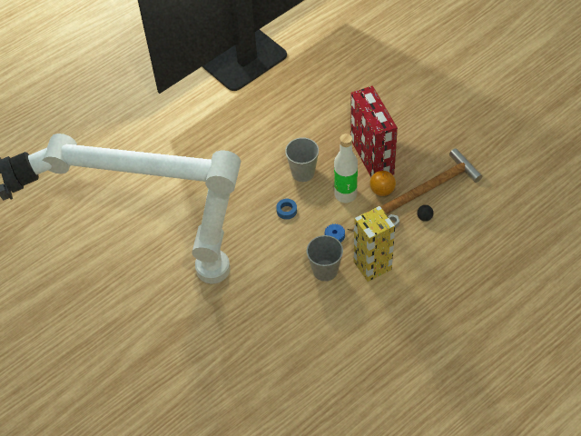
Prompt: Find the distance between the box at [373, 243] and the camera.
Response: The camera is 2.40 m from the box at [373, 243].

Prompt: the depth at the monitor at [211, 39]?
Response: Estimated at 2.83 m.

Prompt: If I'm looking through this camera, how far away is the gear at [337, 231]?
Response: Its depth is about 2.60 m.

Prompt: Quick one: depth of the spot at [239, 85]?
Response: 2.92 m.

Prompt: distance from camera to the spot at [147, 33]?
Response: Looks like 2.63 m.

Prompt: Estimate the true distance between the box at [373, 243] and the spot at [239, 85].
Response: 0.76 m

